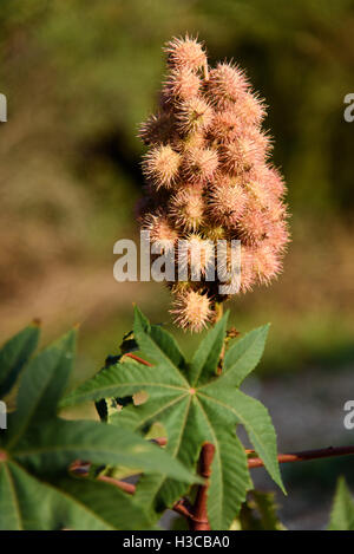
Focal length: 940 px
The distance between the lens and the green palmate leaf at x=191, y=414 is 23.3 inches.
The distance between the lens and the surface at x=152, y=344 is 24.0 inches.
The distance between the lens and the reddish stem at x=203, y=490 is 24.2 inches.
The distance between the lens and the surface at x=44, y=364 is 20.9 inches.
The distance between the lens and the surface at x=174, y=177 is 26.3 inches.
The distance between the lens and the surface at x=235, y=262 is 25.9 inches.
